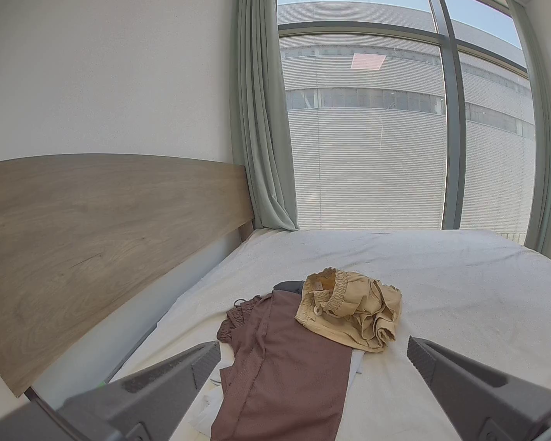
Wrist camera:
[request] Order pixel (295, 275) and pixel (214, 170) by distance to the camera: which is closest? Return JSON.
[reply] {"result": "pixel (295, 275)"}
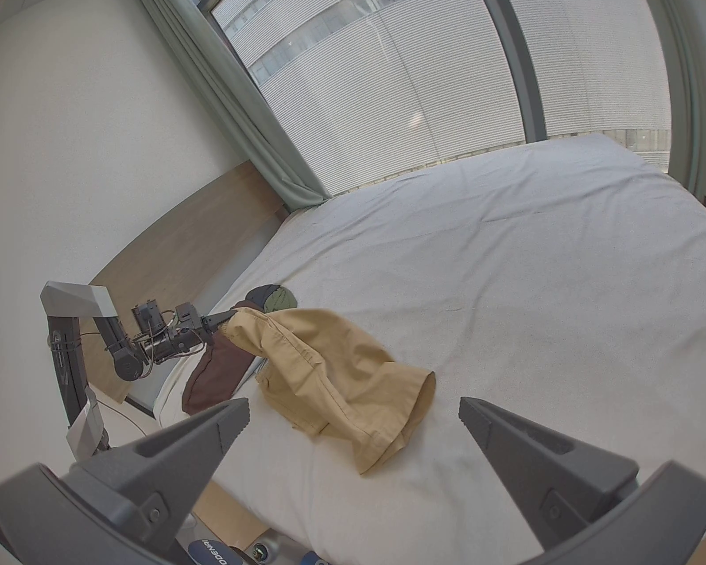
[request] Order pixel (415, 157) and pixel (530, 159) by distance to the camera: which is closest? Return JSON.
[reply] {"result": "pixel (530, 159)"}
